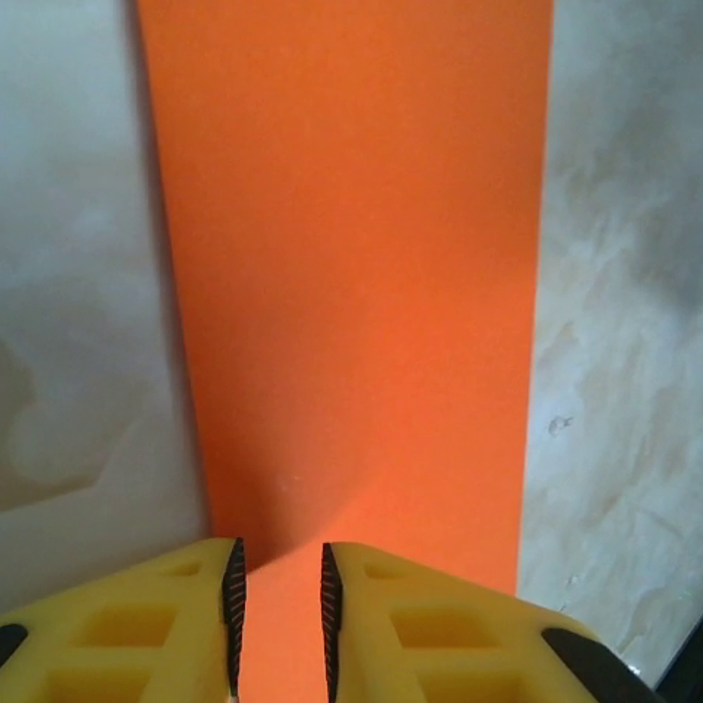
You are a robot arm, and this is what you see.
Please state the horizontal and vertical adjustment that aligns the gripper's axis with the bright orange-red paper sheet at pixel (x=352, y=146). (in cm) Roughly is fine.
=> 1cm to the right and 6cm up
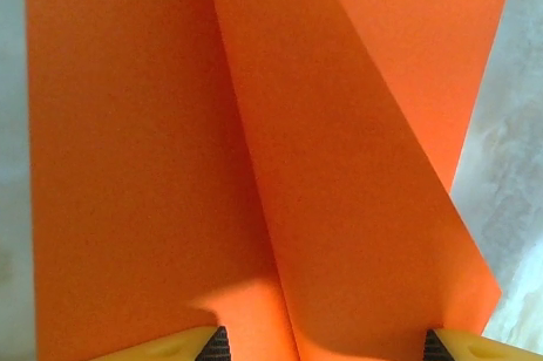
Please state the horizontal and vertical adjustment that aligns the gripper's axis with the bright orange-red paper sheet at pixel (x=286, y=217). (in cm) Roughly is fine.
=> 1cm to the left and 3cm up
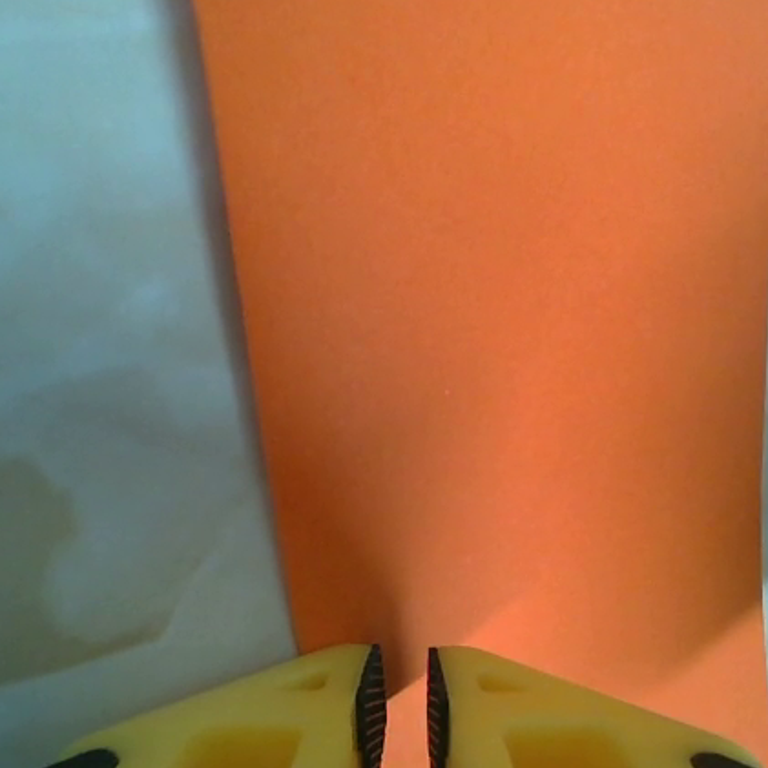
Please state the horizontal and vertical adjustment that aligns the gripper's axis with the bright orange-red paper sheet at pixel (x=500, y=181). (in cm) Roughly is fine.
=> 1cm to the right and 6cm up
